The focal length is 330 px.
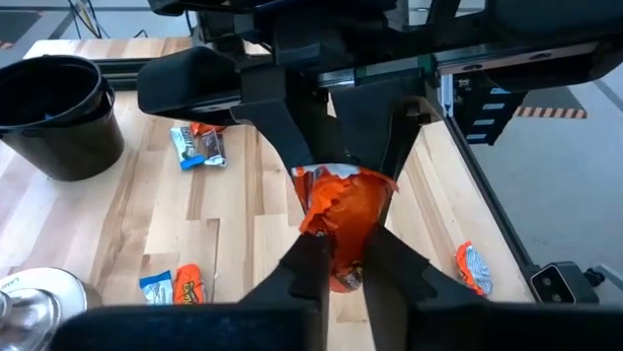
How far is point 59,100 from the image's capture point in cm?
49.7

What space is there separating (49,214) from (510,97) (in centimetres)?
84.8

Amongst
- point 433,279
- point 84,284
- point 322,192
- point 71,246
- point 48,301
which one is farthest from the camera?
point 71,246

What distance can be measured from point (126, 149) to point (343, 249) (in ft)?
1.614

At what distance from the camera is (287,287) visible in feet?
0.209

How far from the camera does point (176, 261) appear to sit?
0.385 m

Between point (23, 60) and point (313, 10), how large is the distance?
0.544 m

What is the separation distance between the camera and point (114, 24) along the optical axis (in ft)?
7.295

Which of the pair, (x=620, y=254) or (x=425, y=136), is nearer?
(x=425, y=136)

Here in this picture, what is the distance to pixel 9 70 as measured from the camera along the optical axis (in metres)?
0.451

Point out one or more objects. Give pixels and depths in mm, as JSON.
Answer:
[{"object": "orange-wrapped candy", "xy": [342, 210], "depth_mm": 105}]

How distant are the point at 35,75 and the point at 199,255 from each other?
0.365 meters

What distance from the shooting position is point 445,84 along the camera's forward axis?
0.556 m

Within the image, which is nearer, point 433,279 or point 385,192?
point 433,279

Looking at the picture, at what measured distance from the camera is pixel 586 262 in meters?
1.281

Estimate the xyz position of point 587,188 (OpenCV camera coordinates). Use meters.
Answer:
(1.308, 0.060, 1.525)

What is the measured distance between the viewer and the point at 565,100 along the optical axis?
1.921 metres

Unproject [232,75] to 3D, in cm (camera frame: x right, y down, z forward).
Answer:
(-3.7, -4.7, 15.5)
